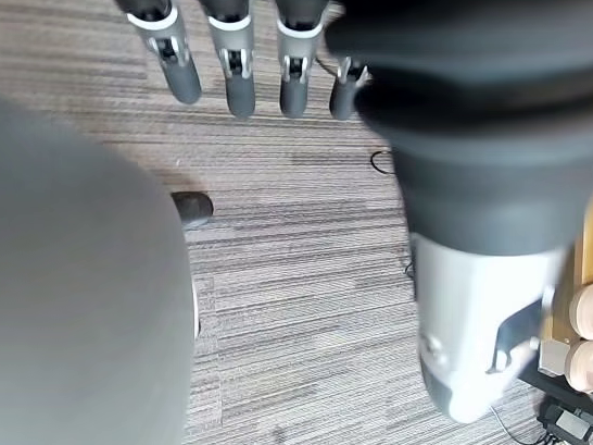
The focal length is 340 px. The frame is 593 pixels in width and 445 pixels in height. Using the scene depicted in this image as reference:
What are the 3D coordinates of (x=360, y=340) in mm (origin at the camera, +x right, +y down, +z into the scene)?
(143, 266, 759)

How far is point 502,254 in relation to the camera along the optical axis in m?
0.07

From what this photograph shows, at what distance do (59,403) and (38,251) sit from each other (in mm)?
56

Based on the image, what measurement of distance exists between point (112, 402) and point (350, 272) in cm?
63.9

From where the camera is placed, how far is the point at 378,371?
78.3 centimetres

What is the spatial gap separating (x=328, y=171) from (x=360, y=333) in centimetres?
36.8

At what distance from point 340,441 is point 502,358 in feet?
2.60

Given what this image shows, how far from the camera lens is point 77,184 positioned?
0.527ft

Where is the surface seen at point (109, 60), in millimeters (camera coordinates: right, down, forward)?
(-302, -260, 542)

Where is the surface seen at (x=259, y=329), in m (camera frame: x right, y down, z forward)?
(-0.076, 0.214, 0.665)

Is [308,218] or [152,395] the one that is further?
[308,218]

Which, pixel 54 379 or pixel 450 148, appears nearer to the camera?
pixel 450 148

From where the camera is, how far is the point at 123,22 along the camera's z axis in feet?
1.79

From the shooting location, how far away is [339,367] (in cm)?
74.2

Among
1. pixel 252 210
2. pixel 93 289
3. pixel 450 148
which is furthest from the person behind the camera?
pixel 252 210

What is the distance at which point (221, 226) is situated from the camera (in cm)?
62.5

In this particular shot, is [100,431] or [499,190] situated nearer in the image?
[499,190]

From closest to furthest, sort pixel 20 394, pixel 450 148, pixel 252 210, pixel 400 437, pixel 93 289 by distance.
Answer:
pixel 450 148, pixel 20 394, pixel 93 289, pixel 252 210, pixel 400 437

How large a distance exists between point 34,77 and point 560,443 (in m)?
1.61

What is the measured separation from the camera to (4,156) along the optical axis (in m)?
0.14

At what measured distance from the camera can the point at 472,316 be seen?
89 millimetres

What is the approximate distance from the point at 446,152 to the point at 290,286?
641 millimetres

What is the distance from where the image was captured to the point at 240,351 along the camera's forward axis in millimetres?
652
